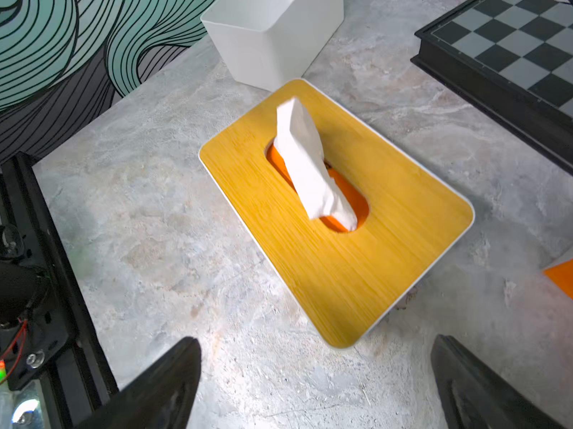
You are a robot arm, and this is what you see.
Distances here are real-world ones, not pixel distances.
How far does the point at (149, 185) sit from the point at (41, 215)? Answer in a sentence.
The point at (41, 215) and the point at (149, 185) sit about 183 millimeters from each other.
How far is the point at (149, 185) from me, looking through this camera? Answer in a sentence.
As far as I can tell, the point at (149, 185) is 384 millimeters from the camera.
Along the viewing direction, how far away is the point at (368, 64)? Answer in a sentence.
The point at (368, 64) lies at roughly 349 millimeters from the camera.
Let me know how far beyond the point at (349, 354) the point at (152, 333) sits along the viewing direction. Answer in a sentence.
How much farther the point at (152, 333) is than the point at (349, 354) from the camera: 67 millimeters.
